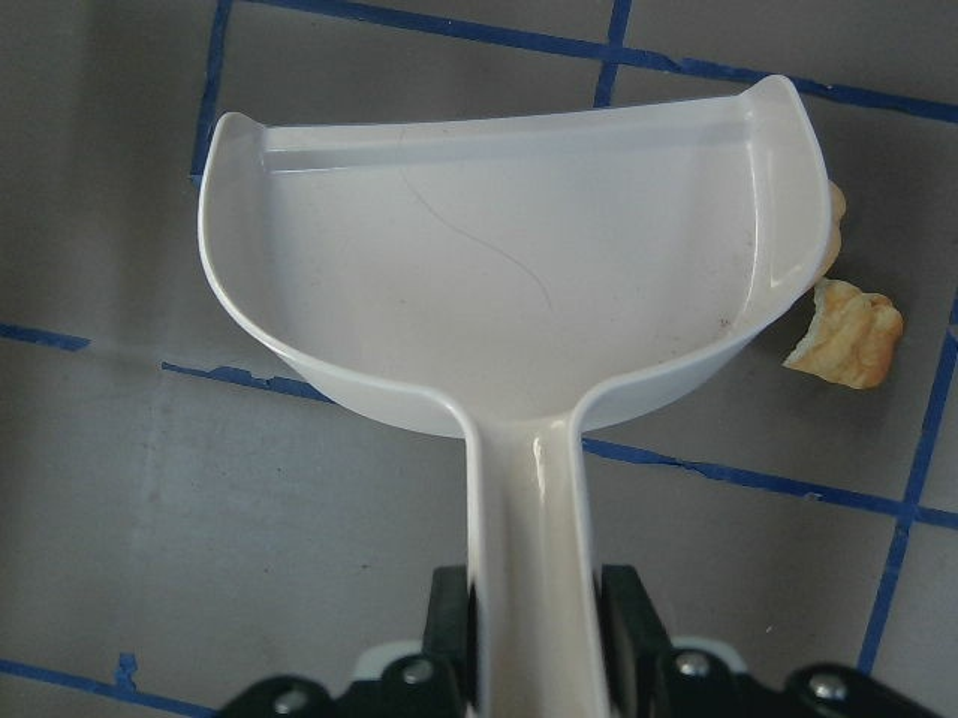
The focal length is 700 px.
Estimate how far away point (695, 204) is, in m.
0.221
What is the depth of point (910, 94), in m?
0.411
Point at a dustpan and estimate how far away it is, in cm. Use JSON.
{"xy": [511, 284], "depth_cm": 21.7}
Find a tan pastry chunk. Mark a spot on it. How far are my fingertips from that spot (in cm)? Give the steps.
Where the fingertips would meet: at (533, 609), depth ≈ 16.0 cm
Tan pastry chunk: at (846, 347), depth ≈ 40.9 cm
Forward = object depth - fingertip depth = 40.9 - 16.0 = 24.9 cm
Right of the fingertips ≈ 20.2 cm
Down from the fingertips ≈ -6.4 cm
Straight-line distance = √(forward² + right² + down²) = √(24.9² + 20.2² + (-6.4)²) = 32.7 cm
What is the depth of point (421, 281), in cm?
21.8
